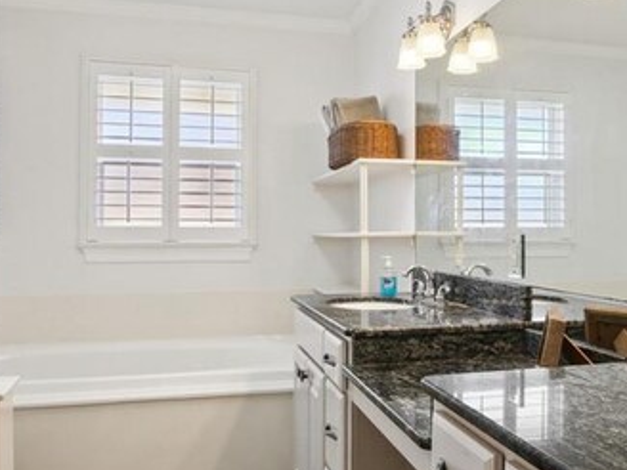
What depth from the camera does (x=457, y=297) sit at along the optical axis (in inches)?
83.9

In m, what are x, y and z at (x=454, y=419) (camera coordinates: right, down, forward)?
(0.25, 0.32, 0.92)

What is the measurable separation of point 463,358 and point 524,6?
1135 millimetres

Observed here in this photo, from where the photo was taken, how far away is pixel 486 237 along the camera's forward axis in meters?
2.04

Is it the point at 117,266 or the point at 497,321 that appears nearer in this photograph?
the point at 497,321

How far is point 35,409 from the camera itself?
2209 mm

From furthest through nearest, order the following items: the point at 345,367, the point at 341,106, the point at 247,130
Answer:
the point at 247,130, the point at 341,106, the point at 345,367

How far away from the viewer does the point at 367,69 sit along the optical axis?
324cm

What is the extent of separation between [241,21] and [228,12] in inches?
3.7

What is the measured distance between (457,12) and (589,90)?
86cm

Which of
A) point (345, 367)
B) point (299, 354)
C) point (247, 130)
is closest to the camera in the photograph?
point (345, 367)

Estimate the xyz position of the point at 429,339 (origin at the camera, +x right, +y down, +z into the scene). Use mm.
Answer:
(358, 319, 1630)

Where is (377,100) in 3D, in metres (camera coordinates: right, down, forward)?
(0.36, -0.73, 2.96)

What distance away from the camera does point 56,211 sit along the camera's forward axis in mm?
3223

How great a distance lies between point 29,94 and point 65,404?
1853 millimetres

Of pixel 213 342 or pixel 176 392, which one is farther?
pixel 213 342

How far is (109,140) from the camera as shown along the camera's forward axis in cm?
329

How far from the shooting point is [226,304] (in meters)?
3.37

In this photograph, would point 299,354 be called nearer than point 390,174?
Yes

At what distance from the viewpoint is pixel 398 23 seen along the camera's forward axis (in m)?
2.77

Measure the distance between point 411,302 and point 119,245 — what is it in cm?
182

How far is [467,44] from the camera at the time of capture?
206 centimetres

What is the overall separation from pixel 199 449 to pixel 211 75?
2.16 meters
